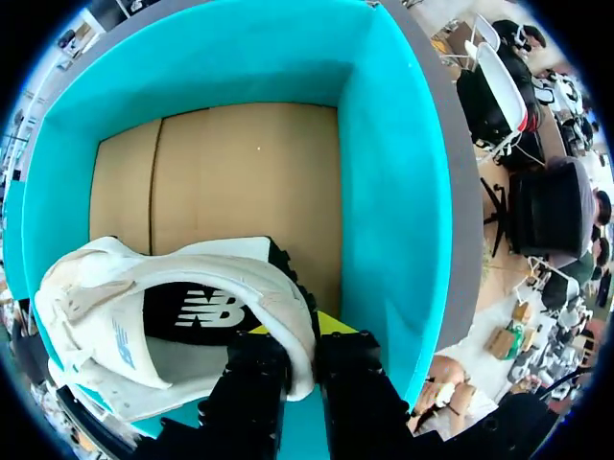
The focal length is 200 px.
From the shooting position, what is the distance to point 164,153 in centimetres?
17.9

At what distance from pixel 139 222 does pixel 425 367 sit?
283 millimetres

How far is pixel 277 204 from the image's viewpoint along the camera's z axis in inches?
7.56

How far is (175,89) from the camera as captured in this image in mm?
132

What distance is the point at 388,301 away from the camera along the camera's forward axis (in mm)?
106

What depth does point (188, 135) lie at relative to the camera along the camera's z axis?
18.1 centimetres

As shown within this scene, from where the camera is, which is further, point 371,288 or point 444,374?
point 444,374

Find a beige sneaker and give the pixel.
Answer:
[116,307]

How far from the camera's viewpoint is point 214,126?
0.601 ft

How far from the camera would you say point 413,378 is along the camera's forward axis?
71 mm

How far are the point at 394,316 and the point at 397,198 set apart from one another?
64 millimetres

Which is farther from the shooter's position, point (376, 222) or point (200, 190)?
point (200, 190)

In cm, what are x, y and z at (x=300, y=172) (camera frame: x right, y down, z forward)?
(-0.4, -6.2, 19.3)

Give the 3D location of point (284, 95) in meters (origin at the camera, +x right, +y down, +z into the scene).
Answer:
(-0.022, -0.146, 0.176)

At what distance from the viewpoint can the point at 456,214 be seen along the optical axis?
0.217m

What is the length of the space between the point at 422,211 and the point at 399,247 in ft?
0.085

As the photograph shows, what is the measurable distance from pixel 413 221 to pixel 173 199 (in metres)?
0.216

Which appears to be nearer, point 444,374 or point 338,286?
point 338,286
